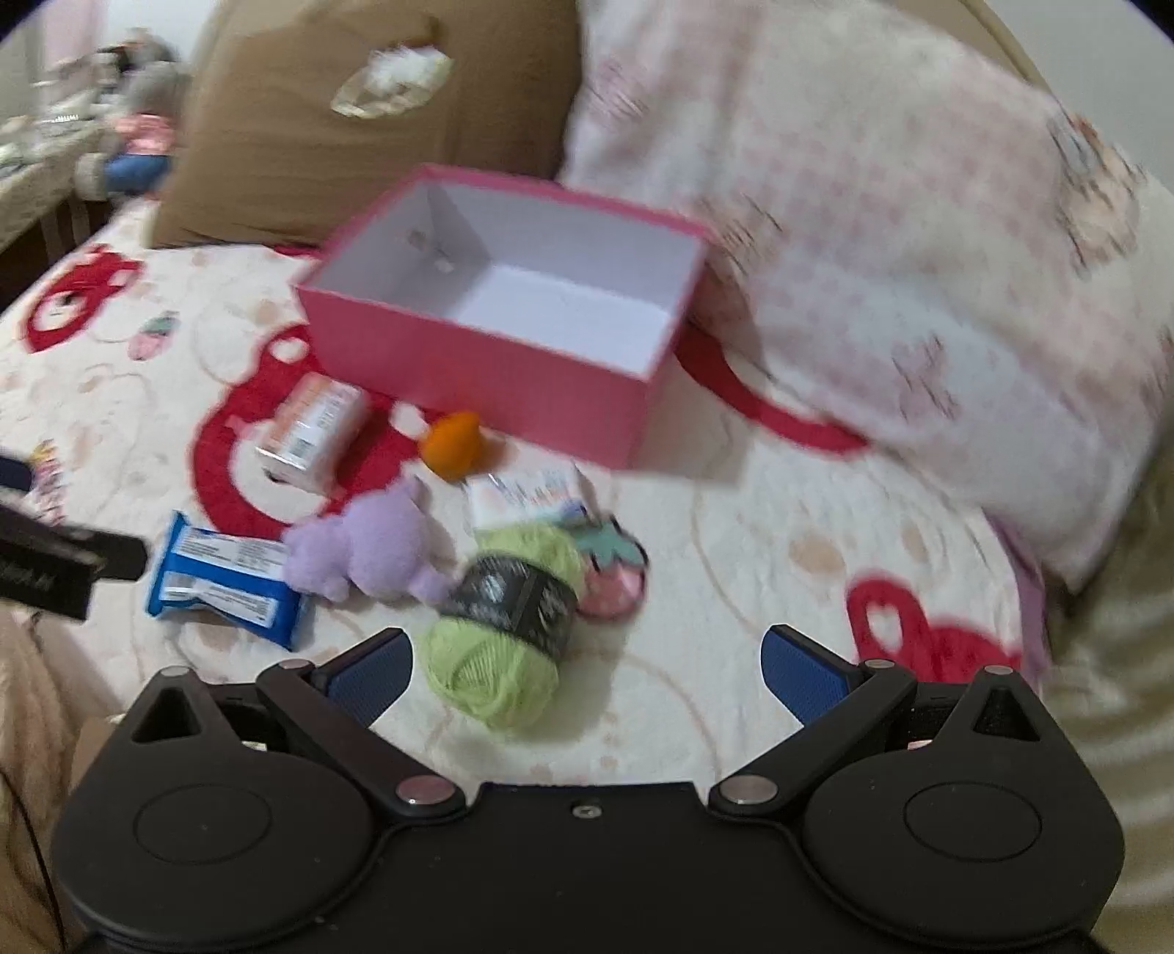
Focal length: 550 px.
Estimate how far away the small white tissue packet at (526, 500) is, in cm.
37.9
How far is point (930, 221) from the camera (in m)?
0.325
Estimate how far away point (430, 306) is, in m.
0.492
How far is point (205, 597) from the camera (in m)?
0.300
